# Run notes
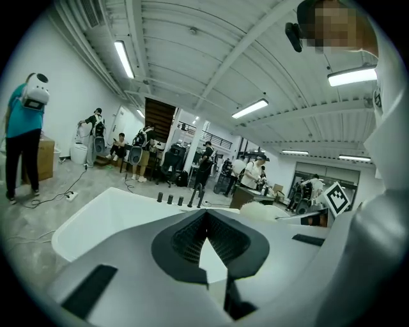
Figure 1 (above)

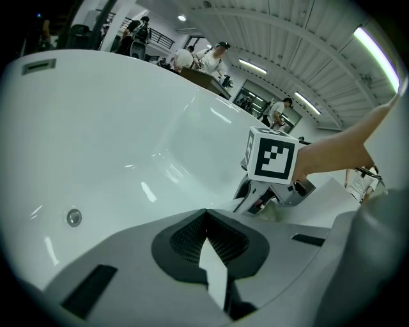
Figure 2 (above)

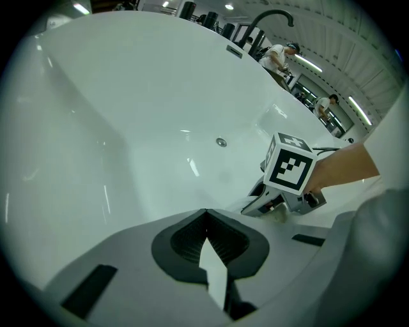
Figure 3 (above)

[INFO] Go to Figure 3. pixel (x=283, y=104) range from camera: 0.7 meters
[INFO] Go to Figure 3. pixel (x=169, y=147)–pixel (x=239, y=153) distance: 0.4 meters
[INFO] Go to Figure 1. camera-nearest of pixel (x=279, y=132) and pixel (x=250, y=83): Pixel (x=250, y=83)
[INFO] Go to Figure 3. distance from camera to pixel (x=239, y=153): 0.5 meters
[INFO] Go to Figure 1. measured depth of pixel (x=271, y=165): 5.2 meters
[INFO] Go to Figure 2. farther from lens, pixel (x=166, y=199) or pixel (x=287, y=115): Pixel (x=287, y=115)
